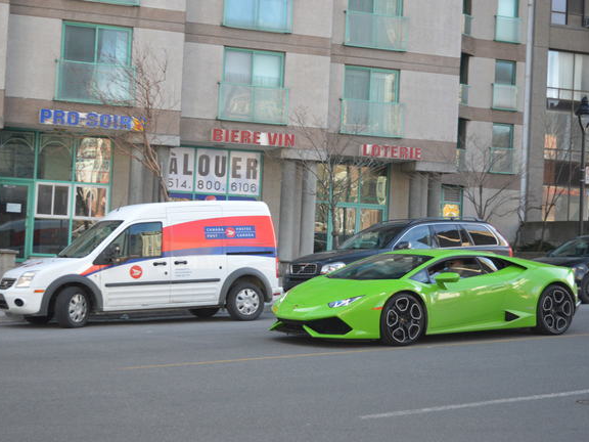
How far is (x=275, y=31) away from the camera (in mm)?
28125

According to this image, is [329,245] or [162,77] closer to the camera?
[162,77]

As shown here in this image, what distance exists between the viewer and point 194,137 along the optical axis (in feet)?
90.4

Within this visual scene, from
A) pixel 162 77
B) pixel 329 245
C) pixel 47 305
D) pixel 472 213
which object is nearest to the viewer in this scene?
pixel 47 305

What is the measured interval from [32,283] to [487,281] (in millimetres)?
7097

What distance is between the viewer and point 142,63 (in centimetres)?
2525

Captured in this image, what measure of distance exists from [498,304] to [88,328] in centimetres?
655

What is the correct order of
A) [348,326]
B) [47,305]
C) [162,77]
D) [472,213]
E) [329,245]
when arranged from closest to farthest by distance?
[348,326] < [47,305] < [162,77] < [329,245] < [472,213]

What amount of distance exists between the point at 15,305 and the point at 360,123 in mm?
17706

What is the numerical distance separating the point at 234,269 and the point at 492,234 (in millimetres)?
5249

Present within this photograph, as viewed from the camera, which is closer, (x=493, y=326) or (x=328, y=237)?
(x=493, y=326)

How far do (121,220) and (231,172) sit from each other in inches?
580

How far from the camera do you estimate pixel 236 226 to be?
51.6ft

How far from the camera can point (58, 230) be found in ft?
89.6

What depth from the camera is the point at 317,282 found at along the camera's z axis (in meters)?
12.0

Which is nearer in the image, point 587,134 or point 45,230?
point 45,230

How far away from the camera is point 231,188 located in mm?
29453

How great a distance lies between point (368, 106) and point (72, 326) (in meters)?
17.7

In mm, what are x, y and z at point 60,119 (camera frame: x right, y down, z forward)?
(-6877, -2995, 25328)

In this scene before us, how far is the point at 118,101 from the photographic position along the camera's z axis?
83.3 ft

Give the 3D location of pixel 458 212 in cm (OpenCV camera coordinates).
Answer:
(707, -37, 3706)

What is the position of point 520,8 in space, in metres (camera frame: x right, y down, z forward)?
(10.10, -9.46, 38.37)

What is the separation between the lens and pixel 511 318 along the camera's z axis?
12117mm
